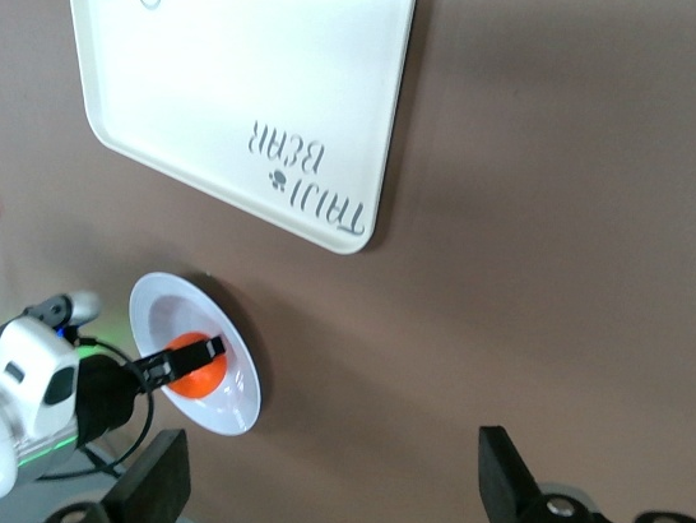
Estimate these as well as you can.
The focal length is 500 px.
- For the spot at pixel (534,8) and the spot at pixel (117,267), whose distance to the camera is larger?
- The spot at pixel (117,267) is more distant.
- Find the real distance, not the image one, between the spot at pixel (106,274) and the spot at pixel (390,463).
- Roughly 0.47 meters in a straight line.
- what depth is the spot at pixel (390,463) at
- The depth is 0.52 meters.
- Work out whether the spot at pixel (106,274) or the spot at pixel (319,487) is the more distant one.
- Probably the spot at pixel (106,274).
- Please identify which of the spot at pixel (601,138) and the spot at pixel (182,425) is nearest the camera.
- Going with the spot at pixel (601,138).
